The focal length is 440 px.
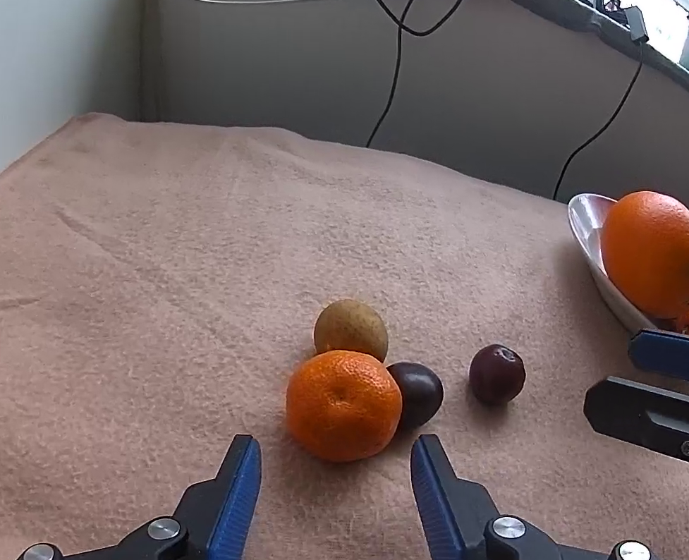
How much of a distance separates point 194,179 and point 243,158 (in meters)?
0.041

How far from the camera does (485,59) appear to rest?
15.70 inches

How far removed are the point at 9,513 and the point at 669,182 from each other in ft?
2.365

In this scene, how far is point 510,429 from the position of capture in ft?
0.526

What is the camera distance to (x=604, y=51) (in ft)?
1.248

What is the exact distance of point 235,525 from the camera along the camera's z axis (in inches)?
3.17

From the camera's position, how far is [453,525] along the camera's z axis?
0.074 meters

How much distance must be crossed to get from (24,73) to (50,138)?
2.44 inches

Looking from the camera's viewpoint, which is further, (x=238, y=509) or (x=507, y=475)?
(x=507, y=475)

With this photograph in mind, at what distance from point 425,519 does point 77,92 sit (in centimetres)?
38.5

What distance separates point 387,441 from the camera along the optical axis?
5.20 inches

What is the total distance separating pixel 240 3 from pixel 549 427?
1.458 feet

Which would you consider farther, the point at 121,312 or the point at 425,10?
the point at 425,10

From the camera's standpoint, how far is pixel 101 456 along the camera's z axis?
11.5cm

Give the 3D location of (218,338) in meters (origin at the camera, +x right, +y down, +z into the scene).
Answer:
(-0.049, 0.022, 0.164)

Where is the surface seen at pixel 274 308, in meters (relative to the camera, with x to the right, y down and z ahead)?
(-0.030, 0.012, 0.184)

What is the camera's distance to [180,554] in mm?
67

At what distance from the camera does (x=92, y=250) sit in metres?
0.187

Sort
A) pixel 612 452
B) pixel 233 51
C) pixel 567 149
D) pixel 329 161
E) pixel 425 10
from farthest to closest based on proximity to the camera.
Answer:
pixel 567 149 > pixel 233 51 > pixel 425 10 > pixel 329 161 > pixel 612 452

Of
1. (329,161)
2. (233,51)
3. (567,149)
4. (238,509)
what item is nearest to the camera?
(238,509)

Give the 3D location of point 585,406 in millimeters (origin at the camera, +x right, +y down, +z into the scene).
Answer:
(77, 38, 118)

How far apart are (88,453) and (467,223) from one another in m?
0.245

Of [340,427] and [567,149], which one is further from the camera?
[567,149]
